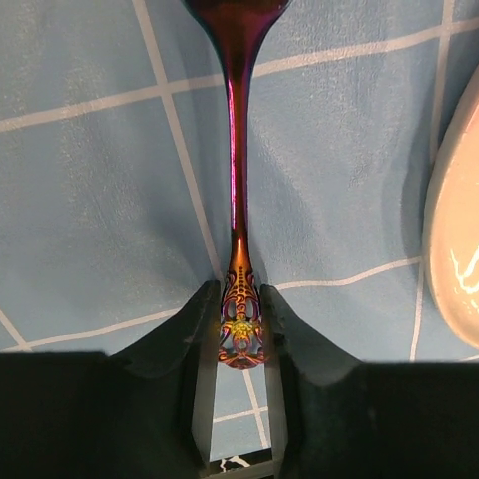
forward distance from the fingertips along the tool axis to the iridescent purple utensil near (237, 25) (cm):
1.6
